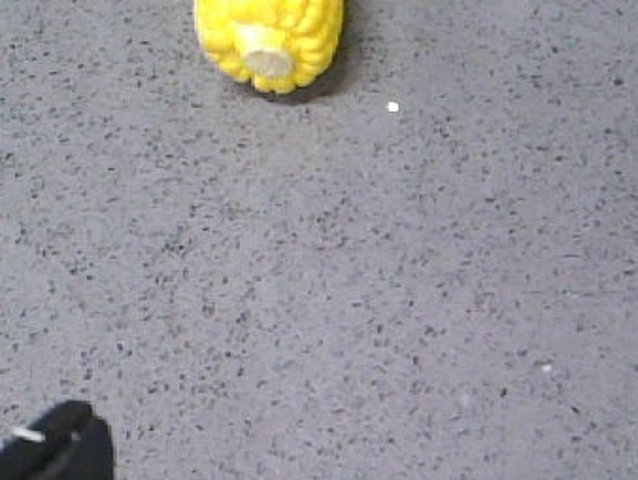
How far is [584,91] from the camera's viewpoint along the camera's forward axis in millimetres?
329

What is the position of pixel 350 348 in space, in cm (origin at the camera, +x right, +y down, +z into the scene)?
(0.9, 3.2, 27.8)

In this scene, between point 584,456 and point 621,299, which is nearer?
point 584,456

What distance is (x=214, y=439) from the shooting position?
0.869ft

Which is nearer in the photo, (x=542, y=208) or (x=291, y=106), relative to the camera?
(x=542, y=208)

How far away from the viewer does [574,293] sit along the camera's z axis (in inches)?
11.17

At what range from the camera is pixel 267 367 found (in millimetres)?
276

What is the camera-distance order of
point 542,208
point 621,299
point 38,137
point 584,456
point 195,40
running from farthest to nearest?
point 195,40, point 38,137, point 542,208, point 621,299, point 584,456

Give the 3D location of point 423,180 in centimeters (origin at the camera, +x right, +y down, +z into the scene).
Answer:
(3.5, -2.0, 31.1)

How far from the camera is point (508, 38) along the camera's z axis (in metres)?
0.346

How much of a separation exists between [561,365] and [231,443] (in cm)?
9.8

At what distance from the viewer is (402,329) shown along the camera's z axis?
28.0 centimetres

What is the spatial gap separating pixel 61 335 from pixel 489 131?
0.156 meters

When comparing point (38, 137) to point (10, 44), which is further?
point (10, 44)

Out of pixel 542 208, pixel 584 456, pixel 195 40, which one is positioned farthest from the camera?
pixel 195 40

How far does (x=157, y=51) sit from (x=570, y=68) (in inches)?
6.06

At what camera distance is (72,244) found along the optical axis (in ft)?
0.998

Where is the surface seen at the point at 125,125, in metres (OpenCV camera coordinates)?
(-0.068, -0.040, 0.331)

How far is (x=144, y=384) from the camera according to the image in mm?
275

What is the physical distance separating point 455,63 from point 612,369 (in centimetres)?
13.0

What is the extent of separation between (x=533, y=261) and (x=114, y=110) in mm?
157

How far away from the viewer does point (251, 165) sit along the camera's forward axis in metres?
0.319

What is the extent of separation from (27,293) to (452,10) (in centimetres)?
18.7
